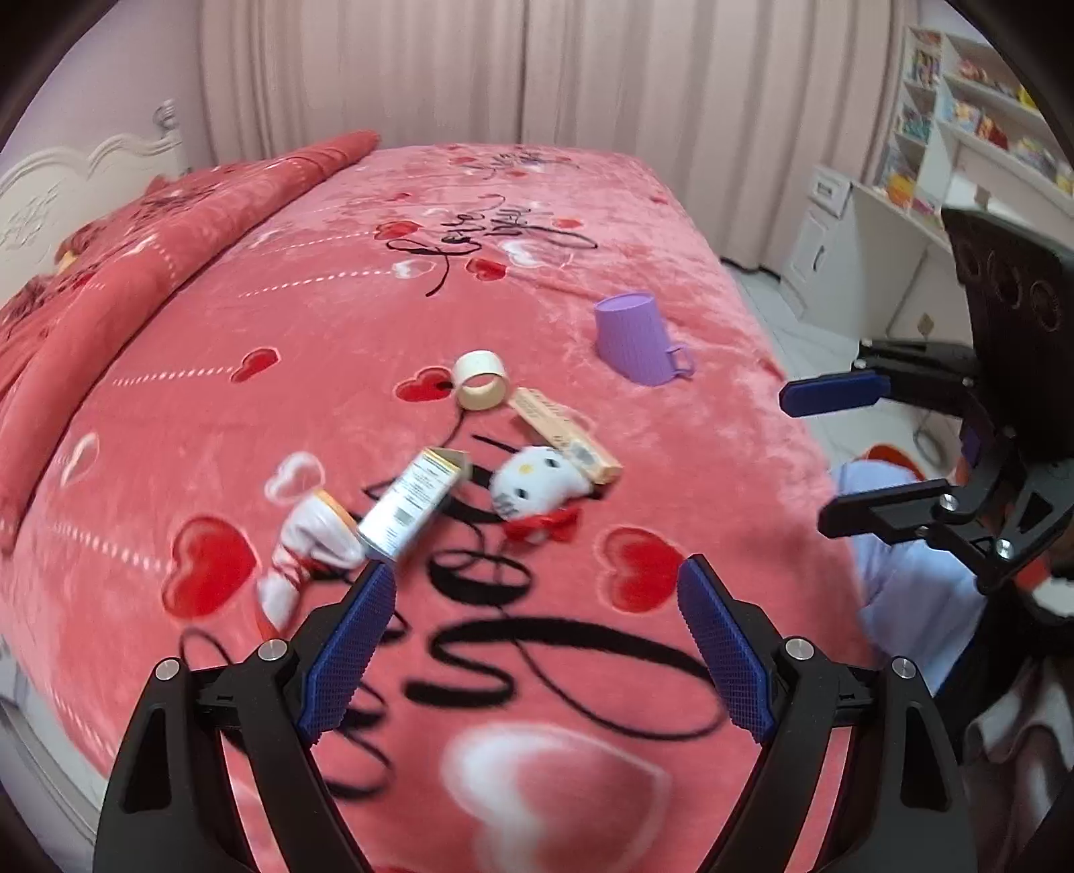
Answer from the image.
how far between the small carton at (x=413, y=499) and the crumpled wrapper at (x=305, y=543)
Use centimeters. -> approx. 7.4 centimeters
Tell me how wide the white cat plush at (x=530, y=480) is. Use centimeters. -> approx. 5.9 centimeters
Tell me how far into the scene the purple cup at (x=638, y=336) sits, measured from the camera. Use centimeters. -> approx. 32.8 centimeters
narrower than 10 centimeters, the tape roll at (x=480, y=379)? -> yes
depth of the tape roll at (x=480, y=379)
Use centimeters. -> approx. 31.1 centimeters
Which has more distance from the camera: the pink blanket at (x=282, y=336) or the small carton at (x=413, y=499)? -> the pink blanket
